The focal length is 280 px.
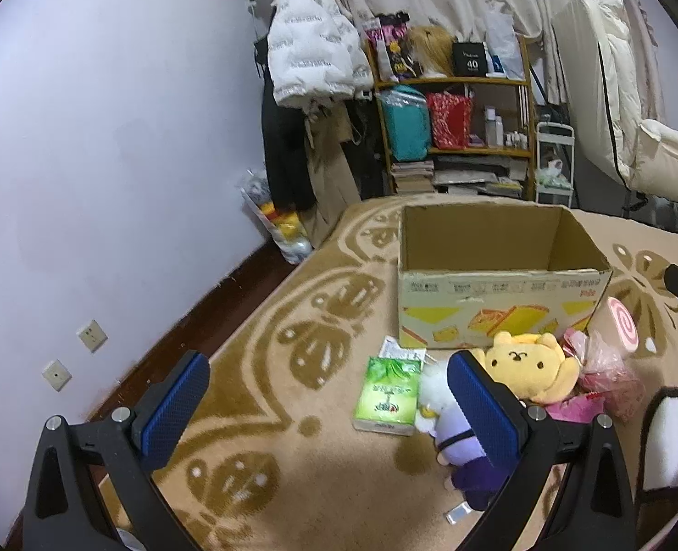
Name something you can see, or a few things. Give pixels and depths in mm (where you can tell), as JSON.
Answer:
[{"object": "yellow bear plush", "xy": [527, 362], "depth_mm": 207}, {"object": "pink swirl cushion", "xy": [624, 330]}, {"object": "wall", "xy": [102, 154], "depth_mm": 625}, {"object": "green tissue pack", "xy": [386, 393], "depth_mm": 236}, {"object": "open cardboard box", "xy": [502, 287], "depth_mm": 229}]

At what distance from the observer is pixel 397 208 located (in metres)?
0.672

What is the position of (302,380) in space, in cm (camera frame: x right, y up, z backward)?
(-4.3, -12.3, -31.4)

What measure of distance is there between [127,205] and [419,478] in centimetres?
106.1

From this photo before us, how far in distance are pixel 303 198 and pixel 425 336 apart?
101.3 centimetres

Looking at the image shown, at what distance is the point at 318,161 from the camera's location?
1.166 m

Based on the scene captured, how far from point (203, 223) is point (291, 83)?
659 millimetres

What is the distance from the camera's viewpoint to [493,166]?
112.5 cm

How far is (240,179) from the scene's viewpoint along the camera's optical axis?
1.189 metres

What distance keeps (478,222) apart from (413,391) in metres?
0.238

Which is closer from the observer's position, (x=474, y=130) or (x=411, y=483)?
(x=411, y=483)

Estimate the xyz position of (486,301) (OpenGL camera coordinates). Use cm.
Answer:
(14.0, -2.5, -24.4)

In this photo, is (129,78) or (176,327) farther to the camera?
(176,327)

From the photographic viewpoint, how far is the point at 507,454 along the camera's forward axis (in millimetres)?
56

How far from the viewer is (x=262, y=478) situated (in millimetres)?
200

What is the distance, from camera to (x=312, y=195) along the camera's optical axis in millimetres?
1213

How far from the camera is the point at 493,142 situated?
42.05 inches

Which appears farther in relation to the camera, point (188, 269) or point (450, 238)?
point (188, 269)
